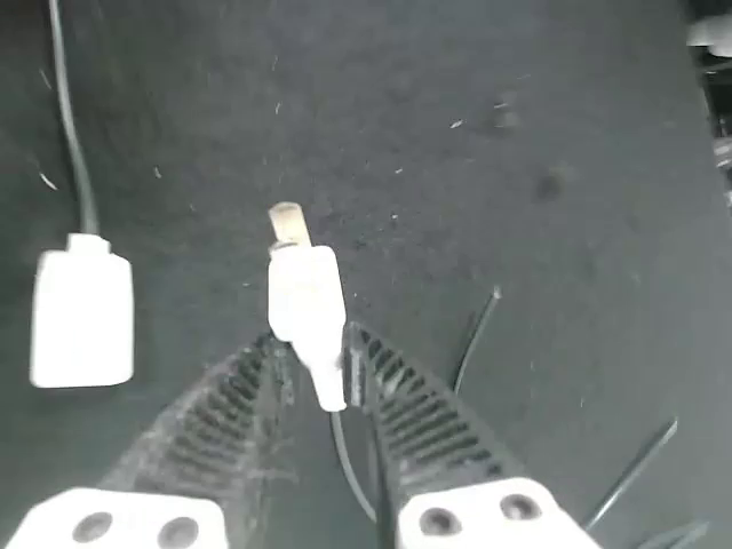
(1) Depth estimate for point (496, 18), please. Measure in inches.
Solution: The camera is 11.1in from point (496, 18).
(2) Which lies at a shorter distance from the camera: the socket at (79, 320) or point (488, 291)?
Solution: The socket at (79, 320) is nearer.
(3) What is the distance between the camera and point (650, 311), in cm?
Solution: The camera is 33.2cm from point (650, 311).
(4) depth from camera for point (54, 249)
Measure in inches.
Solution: I'd estimate 8.0in.
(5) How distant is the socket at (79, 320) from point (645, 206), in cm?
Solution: ~32.1cm
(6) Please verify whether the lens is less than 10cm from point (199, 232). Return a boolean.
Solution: False
